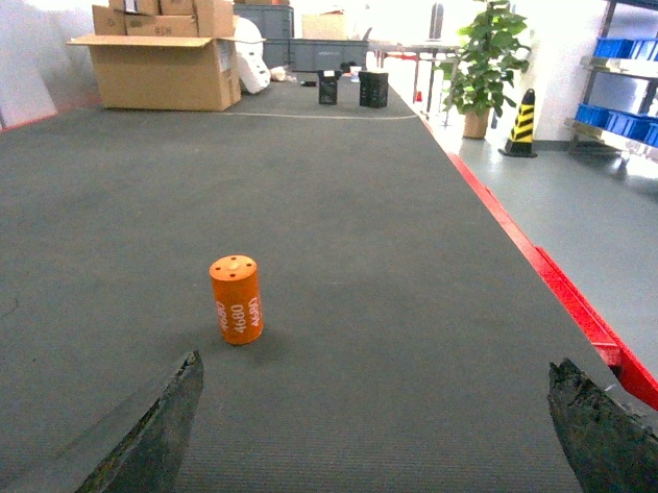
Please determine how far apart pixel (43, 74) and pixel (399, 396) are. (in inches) Pixel (43, 74) and pixel (399, 396) sit about 65.3 in from each other.
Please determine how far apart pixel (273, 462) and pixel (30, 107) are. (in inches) Pixel (273, 462) and pixel (30, 107) sit about 61.2 in from each other.
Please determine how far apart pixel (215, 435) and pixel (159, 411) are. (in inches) Pixel (215, 435) and pixel (159, 411) sit about 11.1 in from each other.
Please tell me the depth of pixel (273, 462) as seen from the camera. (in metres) Looking through the camera, pixel (273, 462) is about 0.311 m away.
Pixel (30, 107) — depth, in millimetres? Pixel (30, 107) sits 1388 mm from the camera.
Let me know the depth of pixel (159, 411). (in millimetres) The camera is separated from pixel (159, 411) by 79 mm.
